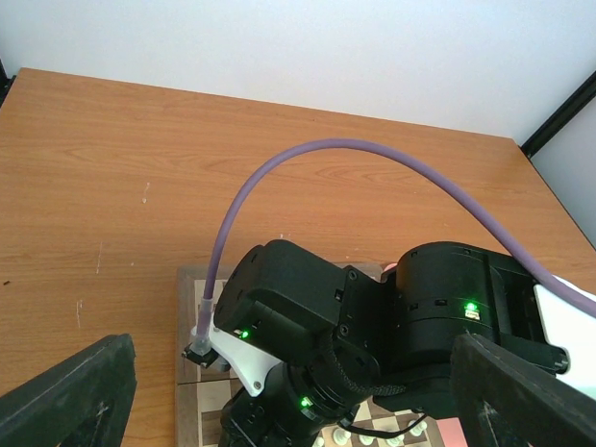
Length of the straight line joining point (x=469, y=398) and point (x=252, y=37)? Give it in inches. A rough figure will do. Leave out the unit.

27

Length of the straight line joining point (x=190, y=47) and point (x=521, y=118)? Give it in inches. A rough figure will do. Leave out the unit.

32

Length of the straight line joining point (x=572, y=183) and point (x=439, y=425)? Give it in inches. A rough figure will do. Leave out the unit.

30

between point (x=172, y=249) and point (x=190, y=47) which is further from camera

point (x=190, y=47)

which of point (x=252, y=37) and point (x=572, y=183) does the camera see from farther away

point (x=572, y=183)

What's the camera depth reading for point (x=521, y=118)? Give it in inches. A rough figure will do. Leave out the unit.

37

